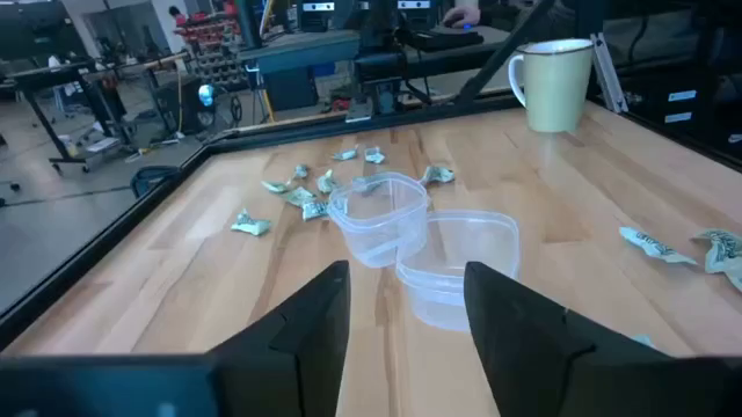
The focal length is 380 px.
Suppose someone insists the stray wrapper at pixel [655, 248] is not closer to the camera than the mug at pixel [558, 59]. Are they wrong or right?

wrong

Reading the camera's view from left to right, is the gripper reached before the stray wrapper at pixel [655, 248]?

yes

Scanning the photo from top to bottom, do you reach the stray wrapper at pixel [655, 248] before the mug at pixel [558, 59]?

no

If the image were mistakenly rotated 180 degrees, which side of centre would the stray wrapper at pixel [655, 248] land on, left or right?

left

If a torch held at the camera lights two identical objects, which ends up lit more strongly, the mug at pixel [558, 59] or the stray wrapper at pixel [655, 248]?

the stray wrapper

